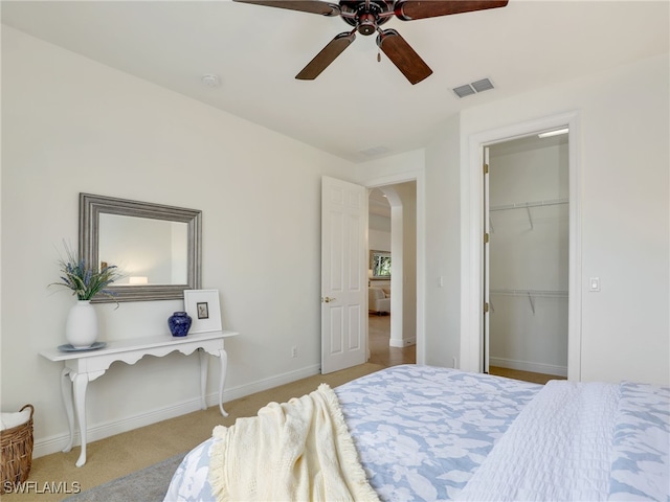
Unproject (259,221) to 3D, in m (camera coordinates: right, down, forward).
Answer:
(-0.77, -0.30, 3.90)

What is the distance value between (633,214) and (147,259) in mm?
3678

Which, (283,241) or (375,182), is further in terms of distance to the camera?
(375,182)

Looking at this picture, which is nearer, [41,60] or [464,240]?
[41,60]

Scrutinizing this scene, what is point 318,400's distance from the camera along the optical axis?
58.4 inches

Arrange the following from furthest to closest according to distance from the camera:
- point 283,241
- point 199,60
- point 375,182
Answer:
point 375,182 > point 283,241 > point 199,60

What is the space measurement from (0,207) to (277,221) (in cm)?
226

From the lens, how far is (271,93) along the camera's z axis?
10.6 ft

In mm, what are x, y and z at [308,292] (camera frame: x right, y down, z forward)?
(-307, 476, 4422)

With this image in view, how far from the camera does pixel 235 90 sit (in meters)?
3.19

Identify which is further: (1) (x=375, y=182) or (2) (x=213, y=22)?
(1) (x=375, y=182)

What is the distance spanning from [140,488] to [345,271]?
311cm

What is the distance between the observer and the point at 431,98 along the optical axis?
11.0 ft

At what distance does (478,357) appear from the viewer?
11.5 ft

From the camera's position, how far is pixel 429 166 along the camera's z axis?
14.3 ft

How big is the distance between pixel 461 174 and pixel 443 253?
2.75 feet

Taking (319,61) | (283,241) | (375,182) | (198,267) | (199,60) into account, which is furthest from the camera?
(375,182)

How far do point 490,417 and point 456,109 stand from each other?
2935 millimetres

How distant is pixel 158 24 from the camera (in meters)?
2.36

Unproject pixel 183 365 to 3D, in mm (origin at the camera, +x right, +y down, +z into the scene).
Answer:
(-1291, 978, 3279)

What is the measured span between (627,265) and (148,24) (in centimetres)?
363

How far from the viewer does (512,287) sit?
186 inches

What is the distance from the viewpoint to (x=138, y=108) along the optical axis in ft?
9.91
